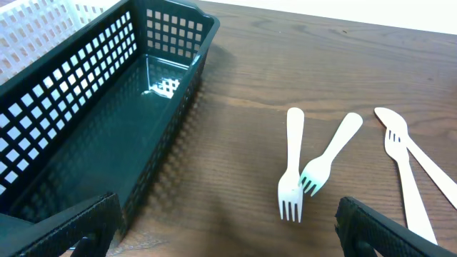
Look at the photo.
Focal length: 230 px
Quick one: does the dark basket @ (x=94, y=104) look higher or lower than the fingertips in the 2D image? higher
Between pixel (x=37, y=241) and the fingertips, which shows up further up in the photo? the fingertips
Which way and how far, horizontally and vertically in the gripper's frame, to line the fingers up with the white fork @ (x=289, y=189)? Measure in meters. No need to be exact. 0.07 meters right, 0.09 meters down
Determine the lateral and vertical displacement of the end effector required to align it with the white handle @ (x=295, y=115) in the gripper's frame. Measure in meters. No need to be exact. 0.09 meters right, 0.05 meters down
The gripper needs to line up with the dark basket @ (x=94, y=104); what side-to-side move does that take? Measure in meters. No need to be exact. 0.17 meters left
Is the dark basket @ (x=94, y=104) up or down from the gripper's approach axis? down
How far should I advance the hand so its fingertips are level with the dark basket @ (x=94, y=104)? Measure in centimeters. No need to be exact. 20 centimeters
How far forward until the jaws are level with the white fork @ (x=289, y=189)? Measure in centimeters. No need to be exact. 12 centimeters
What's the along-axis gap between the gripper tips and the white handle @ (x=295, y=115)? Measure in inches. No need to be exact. 9 inches
